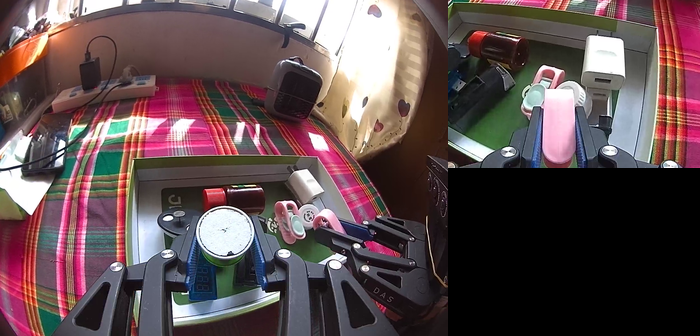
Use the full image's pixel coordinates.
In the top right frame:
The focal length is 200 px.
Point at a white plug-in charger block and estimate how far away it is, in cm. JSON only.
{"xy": [602, 60], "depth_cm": 14.8}
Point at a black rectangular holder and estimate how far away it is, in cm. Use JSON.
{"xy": [479, 96], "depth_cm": 15.3}
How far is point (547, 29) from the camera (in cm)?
20.7
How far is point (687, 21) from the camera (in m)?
0.217
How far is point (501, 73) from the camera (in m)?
0.165
